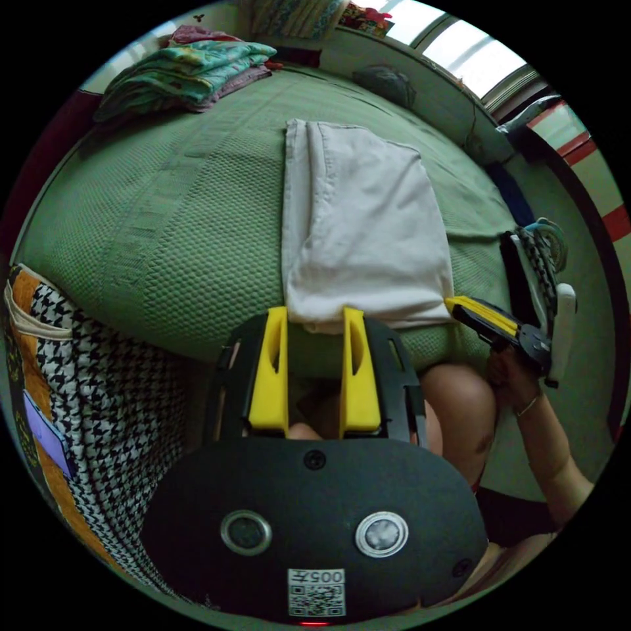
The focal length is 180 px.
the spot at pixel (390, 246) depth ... 25.6 cm
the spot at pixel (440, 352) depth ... 28.0 cm
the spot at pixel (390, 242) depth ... 25.7 cm
